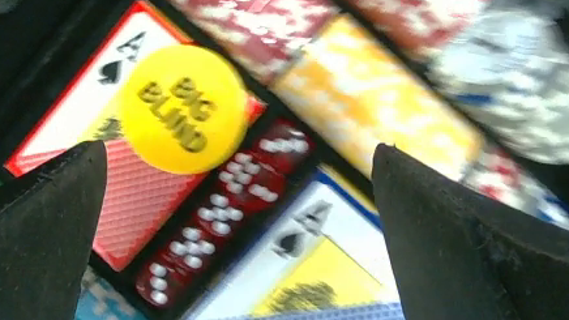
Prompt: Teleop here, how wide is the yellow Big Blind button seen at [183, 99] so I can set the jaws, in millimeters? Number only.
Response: 49

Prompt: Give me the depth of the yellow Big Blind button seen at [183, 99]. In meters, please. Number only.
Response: 0.198

